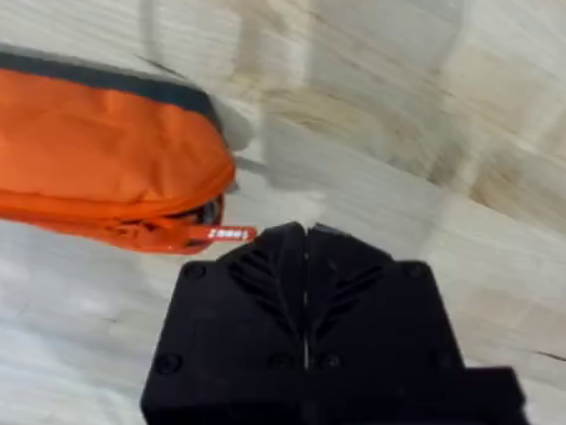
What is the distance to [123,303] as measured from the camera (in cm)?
36.4

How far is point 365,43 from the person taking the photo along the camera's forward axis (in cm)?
26.0

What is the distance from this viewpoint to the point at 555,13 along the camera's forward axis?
0.250 metres

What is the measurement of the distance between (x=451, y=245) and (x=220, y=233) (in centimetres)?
18.7

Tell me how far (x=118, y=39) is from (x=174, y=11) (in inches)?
1.43

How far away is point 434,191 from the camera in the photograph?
0.312 meters

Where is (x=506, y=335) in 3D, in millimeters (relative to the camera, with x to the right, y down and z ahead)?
(191, 106, 386)

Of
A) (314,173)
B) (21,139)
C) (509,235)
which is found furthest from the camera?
(509,235)

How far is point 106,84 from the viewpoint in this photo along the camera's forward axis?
0.271 metres

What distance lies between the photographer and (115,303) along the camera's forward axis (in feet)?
1.195

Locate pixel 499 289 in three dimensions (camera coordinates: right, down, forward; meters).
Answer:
(0.172, 0.061, 0.359)

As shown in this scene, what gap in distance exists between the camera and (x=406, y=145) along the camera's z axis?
294 millimetres

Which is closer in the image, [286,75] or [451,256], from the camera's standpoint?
[286,75]

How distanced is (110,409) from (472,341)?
332mm

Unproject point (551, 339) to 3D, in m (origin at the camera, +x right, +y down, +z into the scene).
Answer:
(0.233, 0.110, 0.389)

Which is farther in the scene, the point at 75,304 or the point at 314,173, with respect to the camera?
the point at 75,304

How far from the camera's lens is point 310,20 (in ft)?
0.834

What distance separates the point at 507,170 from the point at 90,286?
31.5 cm

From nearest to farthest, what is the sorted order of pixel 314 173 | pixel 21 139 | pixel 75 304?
pixel 21 139
pixel 314 173
pixel 75 304

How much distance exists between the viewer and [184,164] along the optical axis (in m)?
0.229

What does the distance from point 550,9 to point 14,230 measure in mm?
370

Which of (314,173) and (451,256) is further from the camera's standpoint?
(451,256)

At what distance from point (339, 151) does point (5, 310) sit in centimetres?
28.7
